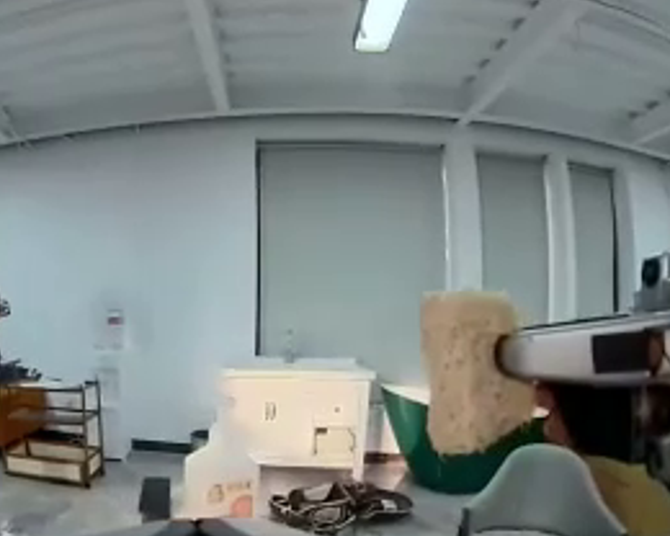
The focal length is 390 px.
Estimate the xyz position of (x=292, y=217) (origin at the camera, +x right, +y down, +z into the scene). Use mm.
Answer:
(-310, -384, 3009)

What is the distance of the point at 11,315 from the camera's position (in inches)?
91.02

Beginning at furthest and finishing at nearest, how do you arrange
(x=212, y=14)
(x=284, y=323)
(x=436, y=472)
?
(x=284, y=323), (x=436, y=472), (x=212, y=14)

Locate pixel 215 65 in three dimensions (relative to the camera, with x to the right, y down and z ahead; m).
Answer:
(-0.624, -1.215, 2.138)

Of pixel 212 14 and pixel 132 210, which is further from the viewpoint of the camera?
pixel 132 210

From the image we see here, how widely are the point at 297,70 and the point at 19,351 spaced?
9.807ft

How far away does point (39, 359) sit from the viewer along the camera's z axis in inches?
91.93

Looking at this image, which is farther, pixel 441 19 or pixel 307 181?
pixel 307 181

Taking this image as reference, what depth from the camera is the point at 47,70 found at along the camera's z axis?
1988mm

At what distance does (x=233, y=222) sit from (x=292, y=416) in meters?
1.45

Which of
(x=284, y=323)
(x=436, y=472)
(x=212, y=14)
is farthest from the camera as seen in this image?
(x=284, y=323)

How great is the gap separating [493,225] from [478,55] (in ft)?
4.22

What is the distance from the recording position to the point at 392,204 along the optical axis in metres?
3.20

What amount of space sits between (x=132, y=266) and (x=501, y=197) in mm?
2967

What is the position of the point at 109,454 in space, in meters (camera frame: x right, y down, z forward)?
(-1.514, 1.333, 2.207)

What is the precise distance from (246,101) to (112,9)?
114.7cm

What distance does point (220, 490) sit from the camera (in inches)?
17.50

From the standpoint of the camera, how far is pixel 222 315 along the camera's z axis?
2751mm

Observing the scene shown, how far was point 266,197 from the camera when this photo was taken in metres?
2.98

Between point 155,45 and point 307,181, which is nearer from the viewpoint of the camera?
point 155,45

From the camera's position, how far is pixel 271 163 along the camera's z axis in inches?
118.53

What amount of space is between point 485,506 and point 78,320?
2.76 m

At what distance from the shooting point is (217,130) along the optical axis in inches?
112.50
